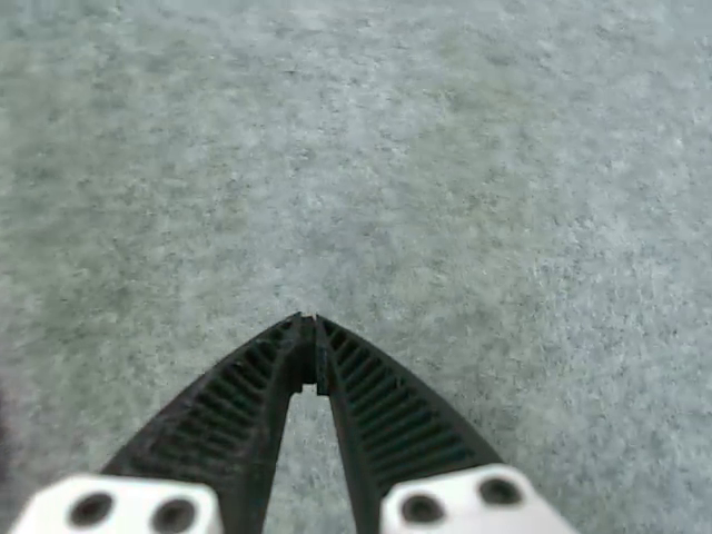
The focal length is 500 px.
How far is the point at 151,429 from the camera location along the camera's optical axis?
0.091 meters

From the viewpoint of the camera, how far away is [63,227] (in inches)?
6.71

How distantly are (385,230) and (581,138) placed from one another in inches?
3.85

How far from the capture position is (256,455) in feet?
0.291

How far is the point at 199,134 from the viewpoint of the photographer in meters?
0.187

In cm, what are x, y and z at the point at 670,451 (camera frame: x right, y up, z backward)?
(12.6, -7.5, -19.9)

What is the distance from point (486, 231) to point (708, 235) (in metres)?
0.102

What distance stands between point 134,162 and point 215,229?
3.7cm

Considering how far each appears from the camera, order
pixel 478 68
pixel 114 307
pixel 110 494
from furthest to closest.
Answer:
pixel 478 68
pixel 114 307
pixel 110 494

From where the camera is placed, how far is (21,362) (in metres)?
0.160

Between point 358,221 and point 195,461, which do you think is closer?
point 195,461

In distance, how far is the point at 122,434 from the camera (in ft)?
0.535

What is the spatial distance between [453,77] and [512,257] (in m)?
0.080

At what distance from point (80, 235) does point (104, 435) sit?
0.217 ft

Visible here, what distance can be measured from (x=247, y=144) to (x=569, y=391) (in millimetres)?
155

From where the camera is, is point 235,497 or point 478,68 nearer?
point 235,497

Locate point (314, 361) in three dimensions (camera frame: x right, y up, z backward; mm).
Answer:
(-9, -25, -124)

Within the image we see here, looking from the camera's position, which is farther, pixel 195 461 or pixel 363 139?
pixel 363 139

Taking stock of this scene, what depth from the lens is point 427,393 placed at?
102 mm

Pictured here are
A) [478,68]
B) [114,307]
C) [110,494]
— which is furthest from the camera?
[478,68]

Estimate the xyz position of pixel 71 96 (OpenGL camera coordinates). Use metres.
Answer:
(-0.098, 0.058, -0.179)

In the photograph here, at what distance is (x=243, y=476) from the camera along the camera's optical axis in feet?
0.269

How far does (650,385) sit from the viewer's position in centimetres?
20.3
